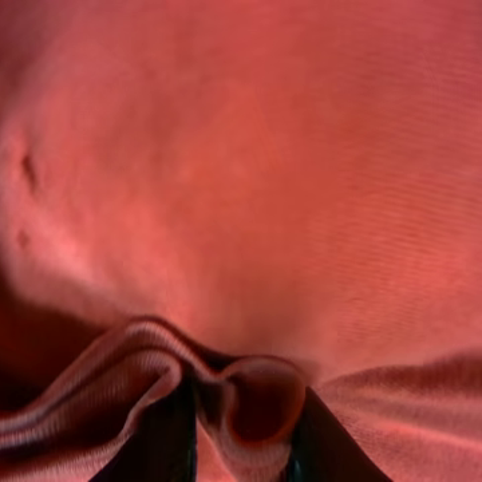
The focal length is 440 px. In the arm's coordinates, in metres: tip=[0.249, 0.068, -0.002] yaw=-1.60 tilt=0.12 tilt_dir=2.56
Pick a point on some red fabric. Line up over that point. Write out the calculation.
Red fabric: at (354, 185)
Spot straight below the gripper: (246, 399)
Error right in the image ≈ 0.018 m
Error up in the image ≈ 0.048 m
Image right, in the arm's axes = (cos(yaw), sin(yaw)) = (cos(-1.60), sin(-1.60)) = (-0.029, -1.000)
Image up, in the arm's axes = (-sin(yaw), cos(yaw)) = (1.000, -0.029)
Move = error right × image right + error up × image up = 0.018 × (-0.029, -1.000) + 0.048 × (1.000, -0.029) = (0.047, -0.019) m
New position = tip + move = (0.249, 0.068) + (0.047, -0.019) = (0.296, 0.049) m
Length of the move = √(0.047² + (-0.019)²) = 0.051 m
Lined up before moving (within 0.02 m)? 0.051 ≥ 0.02, so no
